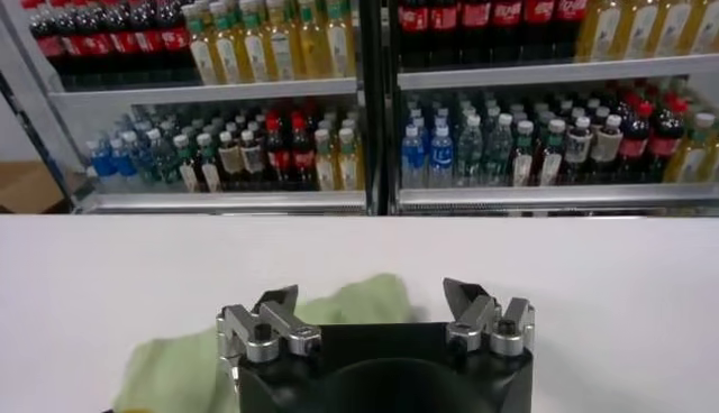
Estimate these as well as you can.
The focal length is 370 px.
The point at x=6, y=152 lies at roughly 1937 millimetres from the camera.
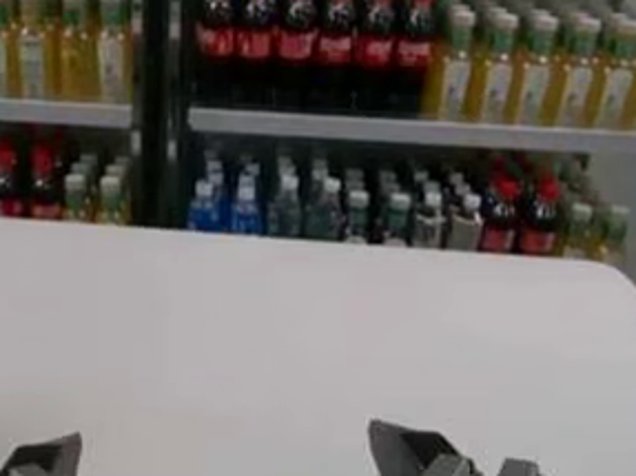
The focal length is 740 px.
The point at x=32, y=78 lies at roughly 1320 millimetres from the camera.
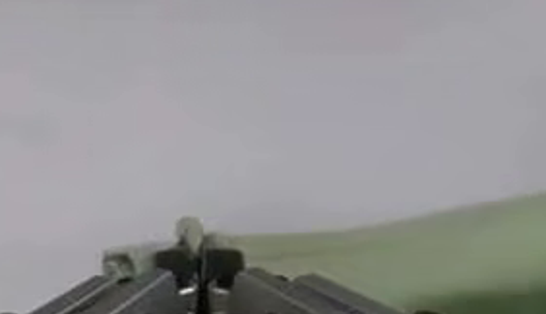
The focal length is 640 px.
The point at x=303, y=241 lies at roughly 333 millimetres from the camera.
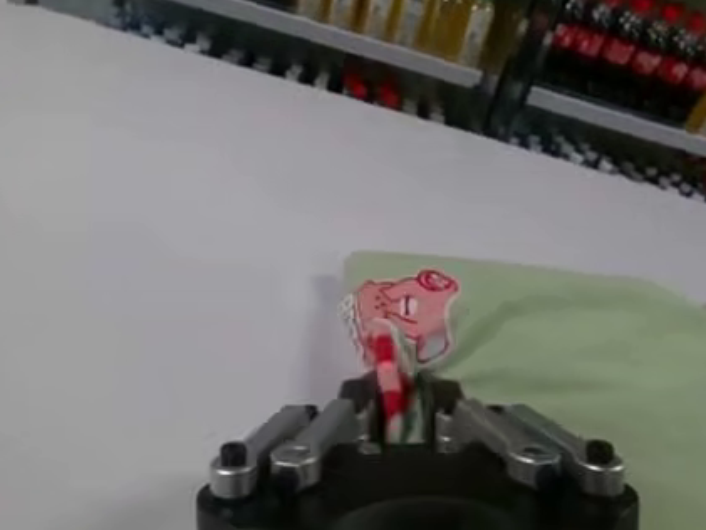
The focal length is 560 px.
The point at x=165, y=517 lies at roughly 177 millimetres from the camera.
